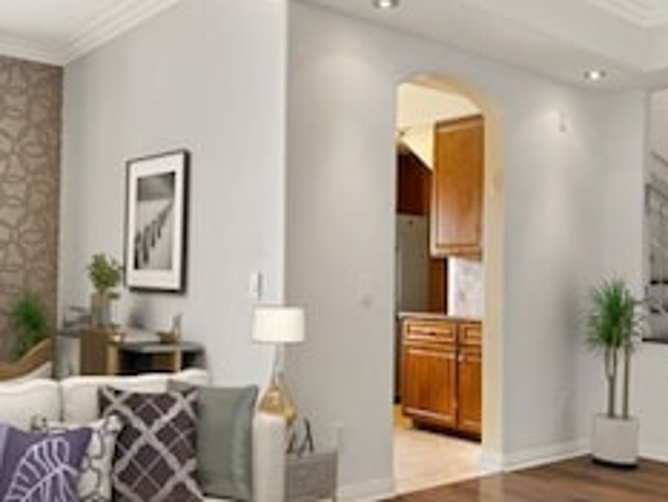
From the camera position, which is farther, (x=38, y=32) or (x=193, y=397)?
(x=38, y=32)

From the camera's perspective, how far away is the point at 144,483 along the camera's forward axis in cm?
307

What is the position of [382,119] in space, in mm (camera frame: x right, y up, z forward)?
(298, 791, 5013)

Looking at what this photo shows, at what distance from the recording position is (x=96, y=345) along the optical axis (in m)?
5.68

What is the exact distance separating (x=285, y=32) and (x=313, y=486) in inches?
95.6

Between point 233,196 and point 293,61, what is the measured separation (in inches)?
35.9

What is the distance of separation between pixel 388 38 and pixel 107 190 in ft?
9.06

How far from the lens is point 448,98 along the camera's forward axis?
7275mm

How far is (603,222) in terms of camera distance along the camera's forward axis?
636cm

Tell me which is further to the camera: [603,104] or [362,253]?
[603,104]

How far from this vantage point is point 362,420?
4845mm

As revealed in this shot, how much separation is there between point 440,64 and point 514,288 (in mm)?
1622

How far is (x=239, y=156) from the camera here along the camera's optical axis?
16.3 feet

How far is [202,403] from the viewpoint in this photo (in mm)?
3313

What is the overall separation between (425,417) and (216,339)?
271 centimetres

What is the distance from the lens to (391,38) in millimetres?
5041

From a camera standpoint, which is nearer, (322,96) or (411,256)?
(322,96)

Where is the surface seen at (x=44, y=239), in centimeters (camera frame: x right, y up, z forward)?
(-257, 9, 733)

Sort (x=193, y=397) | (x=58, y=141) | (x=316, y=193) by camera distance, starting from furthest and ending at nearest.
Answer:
(x=58, y=141) → (x=316, y=193) → (x=193, y=397)

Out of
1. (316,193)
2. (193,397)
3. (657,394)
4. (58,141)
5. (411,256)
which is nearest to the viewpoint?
(193,397)

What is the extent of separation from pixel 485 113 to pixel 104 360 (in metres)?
3.13

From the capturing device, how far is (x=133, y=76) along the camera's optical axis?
6.28 m

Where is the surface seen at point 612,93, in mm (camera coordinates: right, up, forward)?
(2179, 1222, 6447)
